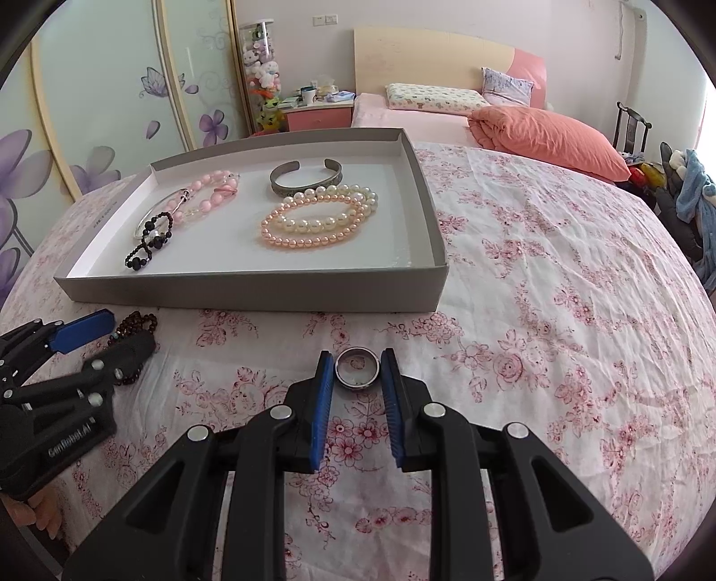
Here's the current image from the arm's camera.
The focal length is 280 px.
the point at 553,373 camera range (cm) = 11.6
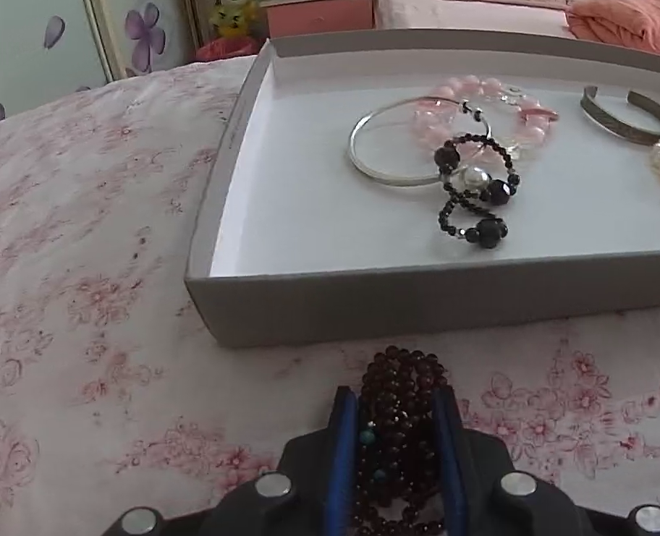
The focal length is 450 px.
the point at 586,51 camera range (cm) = 25.0
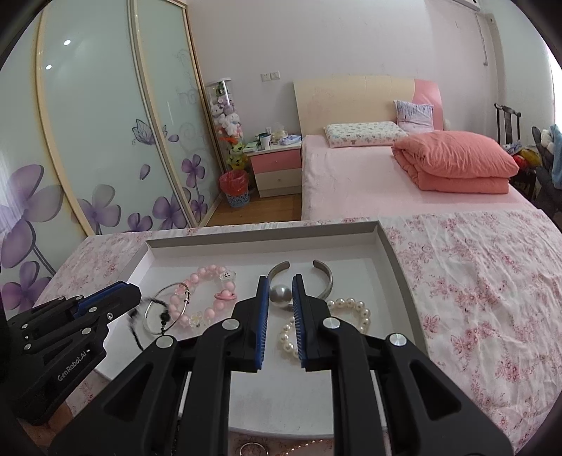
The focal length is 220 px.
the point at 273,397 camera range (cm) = 12.8
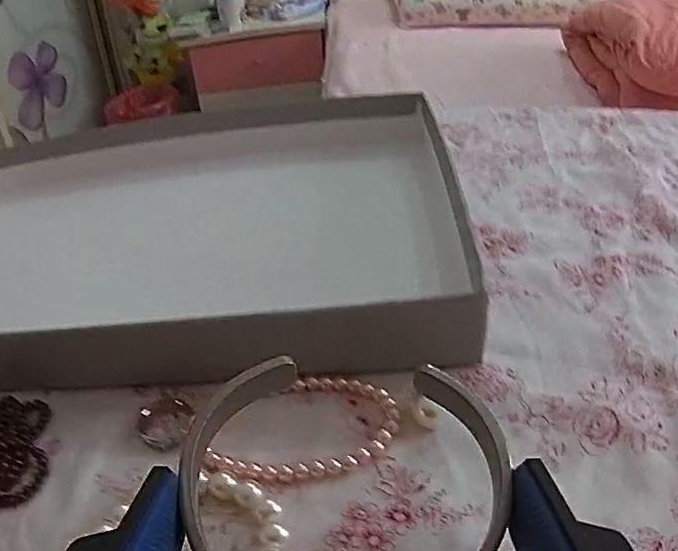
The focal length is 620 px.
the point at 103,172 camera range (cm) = 39.0
